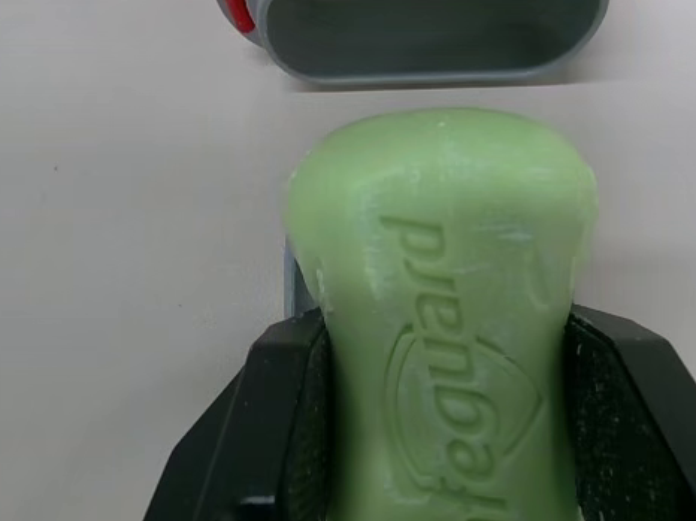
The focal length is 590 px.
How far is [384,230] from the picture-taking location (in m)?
0.080

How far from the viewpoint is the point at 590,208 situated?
0.271 ft

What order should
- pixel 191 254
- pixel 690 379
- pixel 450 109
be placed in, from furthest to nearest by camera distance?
pixel 191 254
pixel 450 109
pixel 690 379

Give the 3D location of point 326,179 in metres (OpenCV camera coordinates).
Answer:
(-0.003, -0.011, 0.085)

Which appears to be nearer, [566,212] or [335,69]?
[566,212]

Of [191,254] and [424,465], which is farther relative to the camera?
[191,254]

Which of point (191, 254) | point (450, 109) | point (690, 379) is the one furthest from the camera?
point (191, 254)

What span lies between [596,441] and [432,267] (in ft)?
0.102

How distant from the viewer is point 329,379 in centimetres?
8.4

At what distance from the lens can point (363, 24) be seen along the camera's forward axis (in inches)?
4.56

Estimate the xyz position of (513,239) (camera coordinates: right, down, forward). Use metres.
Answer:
(0.023, -0.003, 0.079)

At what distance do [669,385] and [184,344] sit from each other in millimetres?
90

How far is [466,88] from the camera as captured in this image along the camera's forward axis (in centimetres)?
12.4

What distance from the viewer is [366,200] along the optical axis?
0.081 m

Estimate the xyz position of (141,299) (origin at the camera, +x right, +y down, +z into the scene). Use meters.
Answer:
(-0.043, 0.008, 0.124)

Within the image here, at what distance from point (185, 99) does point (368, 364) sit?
82 mm

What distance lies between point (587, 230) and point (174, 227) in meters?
0.085

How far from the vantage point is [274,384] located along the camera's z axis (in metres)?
0.070

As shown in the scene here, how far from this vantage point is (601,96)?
0.120 metres

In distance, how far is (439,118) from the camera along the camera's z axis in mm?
86

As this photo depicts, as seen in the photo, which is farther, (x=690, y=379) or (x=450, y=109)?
(x=450, y=109)

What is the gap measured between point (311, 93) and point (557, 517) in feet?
0.313

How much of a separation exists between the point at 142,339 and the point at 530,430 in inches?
3.19
